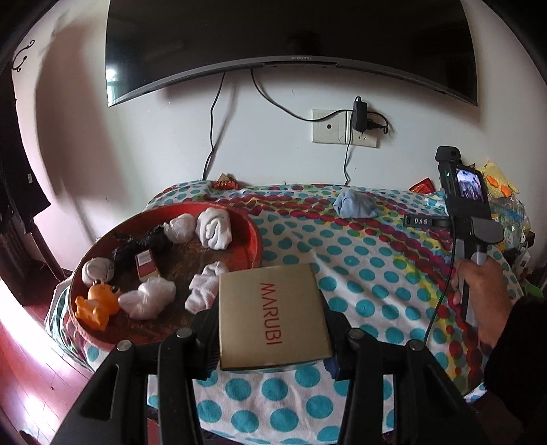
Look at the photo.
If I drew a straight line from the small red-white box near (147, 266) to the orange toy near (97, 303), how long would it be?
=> 3.7 inches.
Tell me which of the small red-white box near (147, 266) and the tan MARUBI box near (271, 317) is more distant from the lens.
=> The small red-white box.
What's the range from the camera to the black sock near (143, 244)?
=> 11.9 inches.
